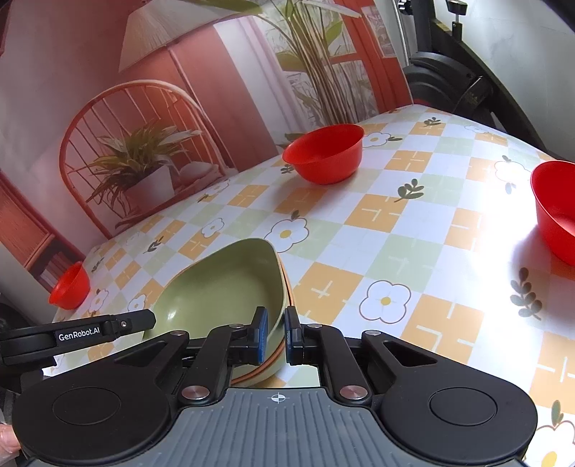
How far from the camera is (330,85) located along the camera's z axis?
1.791 ft

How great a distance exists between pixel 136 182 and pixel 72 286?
32.4cm

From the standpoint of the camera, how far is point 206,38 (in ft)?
1.409

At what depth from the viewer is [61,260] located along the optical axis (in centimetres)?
65.5

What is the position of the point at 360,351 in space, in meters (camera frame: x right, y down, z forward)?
(0.030, 0.035, 0.086)

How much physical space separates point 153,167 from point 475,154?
2.177ft

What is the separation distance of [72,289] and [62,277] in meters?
0.111

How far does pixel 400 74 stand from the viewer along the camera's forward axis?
0.520m

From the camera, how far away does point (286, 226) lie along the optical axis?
0.326m

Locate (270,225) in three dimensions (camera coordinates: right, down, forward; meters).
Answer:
(-0.005, -0.032, 0.342)

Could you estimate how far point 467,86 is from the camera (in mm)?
425

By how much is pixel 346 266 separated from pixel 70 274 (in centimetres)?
56.7

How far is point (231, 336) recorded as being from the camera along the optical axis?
3.75 inches

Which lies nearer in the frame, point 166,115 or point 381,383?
point 381,383

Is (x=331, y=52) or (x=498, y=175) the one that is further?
(x=331, y=52)

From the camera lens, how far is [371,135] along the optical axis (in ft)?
1.348

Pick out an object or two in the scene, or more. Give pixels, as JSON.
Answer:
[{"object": "green plate", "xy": [223, 284]}]

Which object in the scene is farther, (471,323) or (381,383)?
(471,323)
